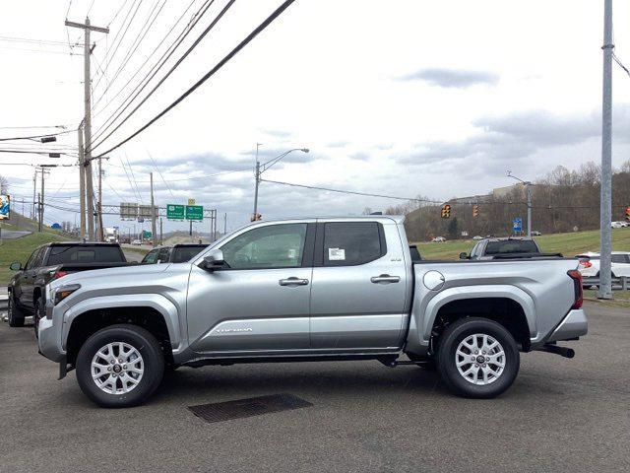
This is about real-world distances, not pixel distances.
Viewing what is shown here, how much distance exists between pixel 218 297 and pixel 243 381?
1576 mm

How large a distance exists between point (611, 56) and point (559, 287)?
1533 centimetres

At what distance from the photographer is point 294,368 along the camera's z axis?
25.3 ft

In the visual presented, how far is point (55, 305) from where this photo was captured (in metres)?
5.98

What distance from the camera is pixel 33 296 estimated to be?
1120cm

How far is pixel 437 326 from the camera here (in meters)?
6.43

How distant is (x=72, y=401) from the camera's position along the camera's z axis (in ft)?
20.4

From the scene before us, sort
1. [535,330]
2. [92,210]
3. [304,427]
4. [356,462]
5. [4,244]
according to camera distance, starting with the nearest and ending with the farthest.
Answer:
1. [356,462]
2. [304,427]
3. [535,330]
4. [92,210]
5. [4,244]

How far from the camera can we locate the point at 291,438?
16.2 feet

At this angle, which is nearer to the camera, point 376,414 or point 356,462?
point 356,462

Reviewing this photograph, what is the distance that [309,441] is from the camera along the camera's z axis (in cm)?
482

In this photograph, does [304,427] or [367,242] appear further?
[367,242]

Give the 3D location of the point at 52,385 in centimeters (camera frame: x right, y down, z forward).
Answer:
(-306, 174, 693)

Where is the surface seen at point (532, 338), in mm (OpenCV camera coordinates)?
(2269, 1065, 6219)

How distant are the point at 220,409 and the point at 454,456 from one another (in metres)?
2.40

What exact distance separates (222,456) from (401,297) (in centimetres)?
245

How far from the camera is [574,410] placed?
570cm

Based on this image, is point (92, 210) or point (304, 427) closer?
point (304, 427)

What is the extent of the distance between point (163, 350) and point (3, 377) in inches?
99.1

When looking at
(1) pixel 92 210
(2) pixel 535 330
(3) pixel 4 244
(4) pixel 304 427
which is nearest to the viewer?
(4) pixel 304 427

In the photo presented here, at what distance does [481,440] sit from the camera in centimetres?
482

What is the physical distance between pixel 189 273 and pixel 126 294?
0.65 m

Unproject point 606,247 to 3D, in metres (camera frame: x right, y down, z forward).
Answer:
(9.36, 0.36, 19.08)
